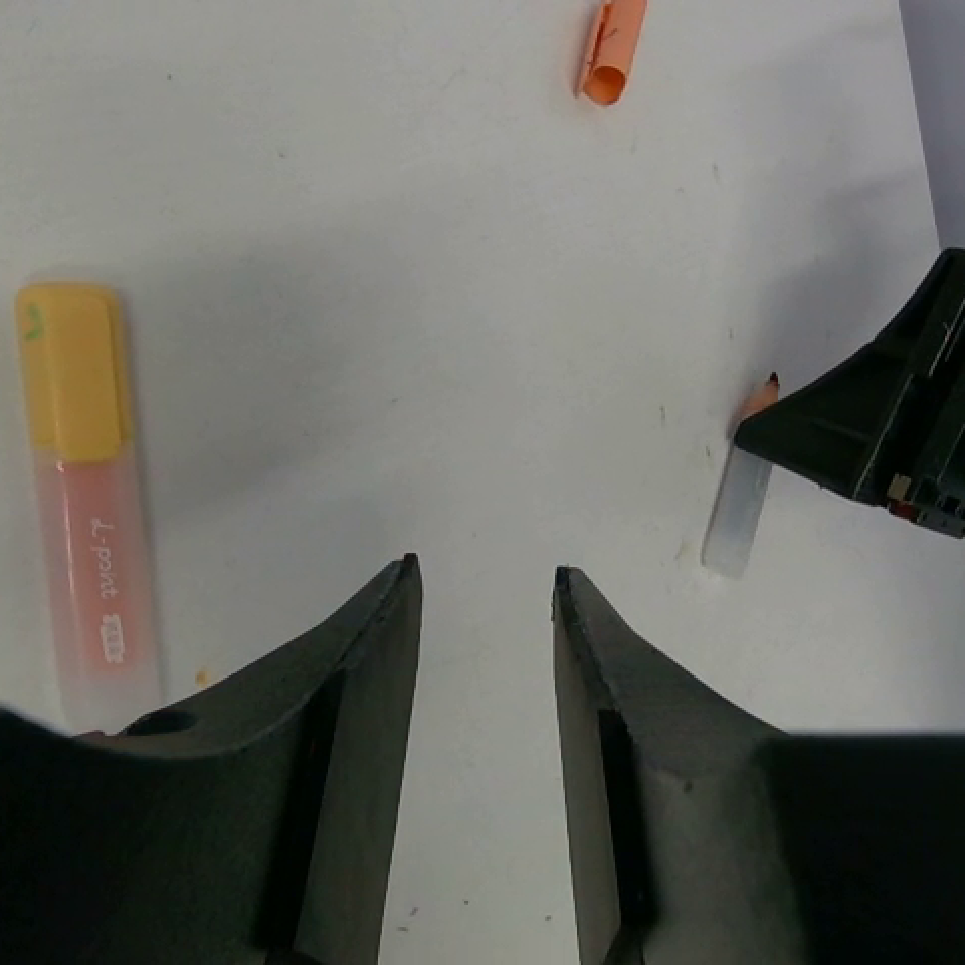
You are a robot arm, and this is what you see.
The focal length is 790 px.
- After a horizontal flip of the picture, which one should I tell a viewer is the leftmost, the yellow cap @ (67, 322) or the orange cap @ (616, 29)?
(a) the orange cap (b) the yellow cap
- (a) the orange cap
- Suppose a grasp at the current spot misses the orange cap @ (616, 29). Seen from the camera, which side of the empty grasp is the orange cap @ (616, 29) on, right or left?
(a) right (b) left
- (a) right
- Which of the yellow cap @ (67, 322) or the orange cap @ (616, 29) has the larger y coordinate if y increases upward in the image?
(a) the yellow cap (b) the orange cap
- (b) the orange cap
